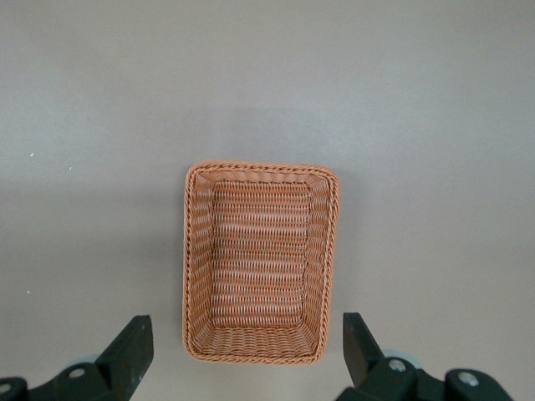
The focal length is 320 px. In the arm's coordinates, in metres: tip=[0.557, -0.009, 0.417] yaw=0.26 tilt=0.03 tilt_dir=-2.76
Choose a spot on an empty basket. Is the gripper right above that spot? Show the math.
Empty basket: at (259, 262)
Going straight down, the gripper lands at: (267, 208)
Offset right in the image ≈ -0.015 m
Offset up in the image ≈ -0.098 m
Image right, in the arm's axes = (cos(yaw), sin(yaw)) = (cos(0.26), sin(0.26)) = (0.966, 0.257)
Image up, in the arm's axes = (-sin(yaw), cos(yaw)) = (-0.257, 0.966)
Move = offset right × image right + offset up × image up = -0.015 × (0.966, 0.257) + (-0.098) × (-0.257, 0.966) = (0.011, -0.099) m
Goal = tip + move = (0.557, -0.009) + (0.011, -0.099) = (0.568, -0.108) m
Distance to move = √(0.011² + (-0.099)²) = 0.100 m
Lined up (within 0.02 m)? 0.100 ≥ 0.02, so no
